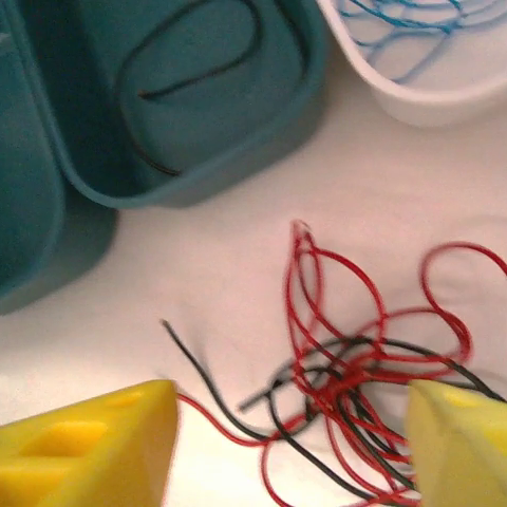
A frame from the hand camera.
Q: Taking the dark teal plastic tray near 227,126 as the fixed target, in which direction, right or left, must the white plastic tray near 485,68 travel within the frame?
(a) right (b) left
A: (b)
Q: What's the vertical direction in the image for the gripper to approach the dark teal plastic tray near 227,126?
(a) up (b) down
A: (a)
